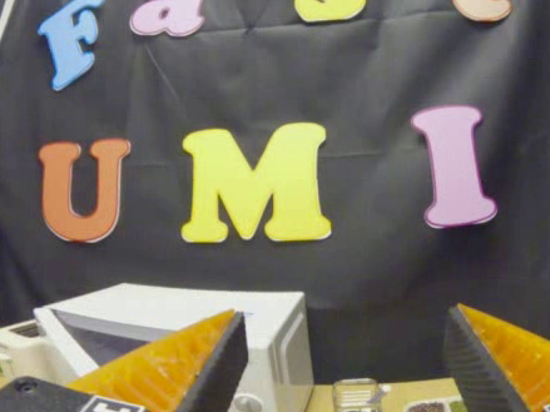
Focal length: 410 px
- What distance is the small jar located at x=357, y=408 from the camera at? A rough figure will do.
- 569 mm
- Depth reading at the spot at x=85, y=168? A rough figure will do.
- 1050 mm
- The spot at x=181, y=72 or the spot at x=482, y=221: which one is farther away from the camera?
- The spot at x=181, y=72
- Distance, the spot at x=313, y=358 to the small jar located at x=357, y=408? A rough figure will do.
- 355 mm
